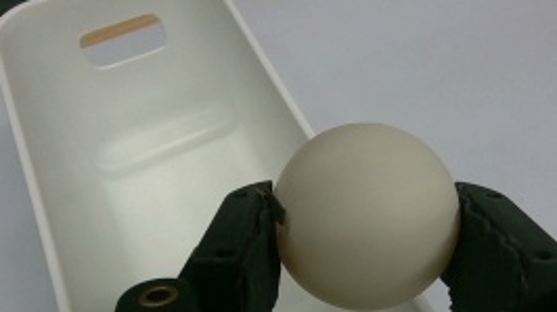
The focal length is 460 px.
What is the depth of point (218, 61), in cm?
25.0
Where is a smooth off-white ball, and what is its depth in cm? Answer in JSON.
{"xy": [365, 189], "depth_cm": 8.8}
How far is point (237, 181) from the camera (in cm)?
26.2
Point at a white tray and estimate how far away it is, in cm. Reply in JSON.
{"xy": [158, 122], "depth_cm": 27.2}
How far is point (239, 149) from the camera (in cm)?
27.1
